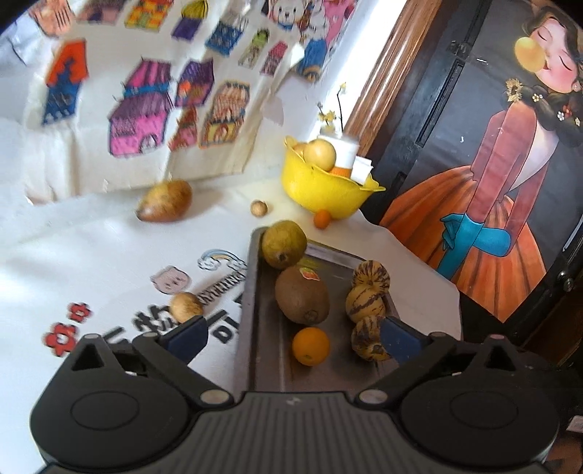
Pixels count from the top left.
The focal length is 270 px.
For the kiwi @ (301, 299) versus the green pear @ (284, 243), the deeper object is the green pear.
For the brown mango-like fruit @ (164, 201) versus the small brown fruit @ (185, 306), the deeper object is the brown mango-like fruit.
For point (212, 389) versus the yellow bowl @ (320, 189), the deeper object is the yellow bowl @ (320, 189).
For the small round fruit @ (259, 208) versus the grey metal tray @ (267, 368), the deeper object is the small round fruit.
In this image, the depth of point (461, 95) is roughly 57.4 centimetres.
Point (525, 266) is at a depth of 63.7 centimetres.
